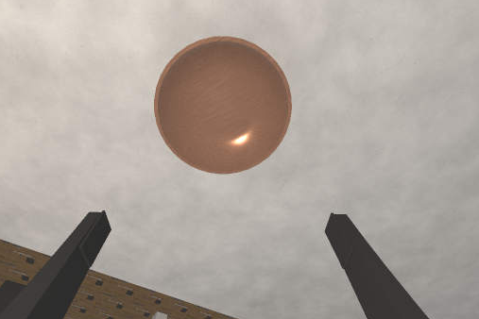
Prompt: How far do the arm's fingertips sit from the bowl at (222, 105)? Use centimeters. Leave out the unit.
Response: 14

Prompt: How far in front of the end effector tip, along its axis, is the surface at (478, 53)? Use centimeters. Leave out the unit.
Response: 15

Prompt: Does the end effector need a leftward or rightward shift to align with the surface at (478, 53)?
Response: right

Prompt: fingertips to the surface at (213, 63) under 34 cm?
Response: yes

